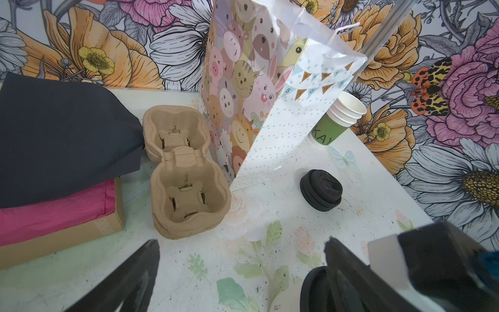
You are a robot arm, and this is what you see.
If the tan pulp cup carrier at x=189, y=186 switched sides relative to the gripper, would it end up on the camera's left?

No.

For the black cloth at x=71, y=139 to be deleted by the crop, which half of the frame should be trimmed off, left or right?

Left.

